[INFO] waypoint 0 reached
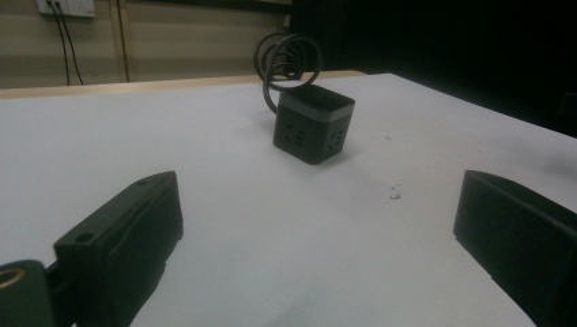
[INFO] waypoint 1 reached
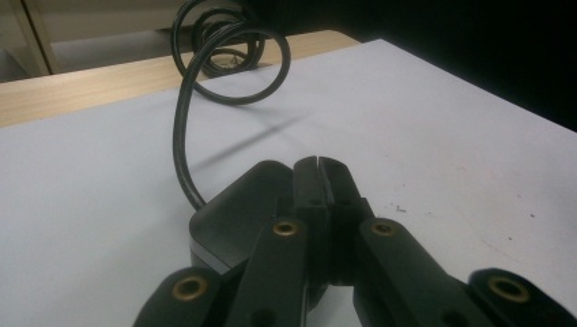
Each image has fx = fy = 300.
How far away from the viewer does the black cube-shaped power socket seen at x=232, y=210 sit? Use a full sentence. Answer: The black cube-shaped power socket seen at x=232, y=210 has a depth from the camera of 12.4 cm.
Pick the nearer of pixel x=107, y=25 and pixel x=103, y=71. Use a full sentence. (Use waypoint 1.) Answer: In the comparison between pixel x=107, y=25 and pixel x=103, y=71, the closer to the camera is pixel x=103, y=71.
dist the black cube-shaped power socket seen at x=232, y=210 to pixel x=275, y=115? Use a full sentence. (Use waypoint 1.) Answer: The vector from the black cube-shaped power socket seen at x=232, y=210 to pixel x=275, y=115 has a length of 17.0 cm.
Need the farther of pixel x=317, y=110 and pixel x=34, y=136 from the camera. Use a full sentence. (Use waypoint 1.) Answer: Ranking pixel x=317, y=110 and pixel x=34, y=136 by depth, the farther comes out as pixel x=317, y=110.
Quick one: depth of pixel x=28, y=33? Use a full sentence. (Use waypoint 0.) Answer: The depth of pixel x=28, y=33 is 108.7 cm.
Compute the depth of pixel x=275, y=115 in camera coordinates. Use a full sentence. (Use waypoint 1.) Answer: Looking through the camera, pixel x=275, y=115 is about 28.0 cm away.
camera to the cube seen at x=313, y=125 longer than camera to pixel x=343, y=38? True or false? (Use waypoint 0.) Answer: False.
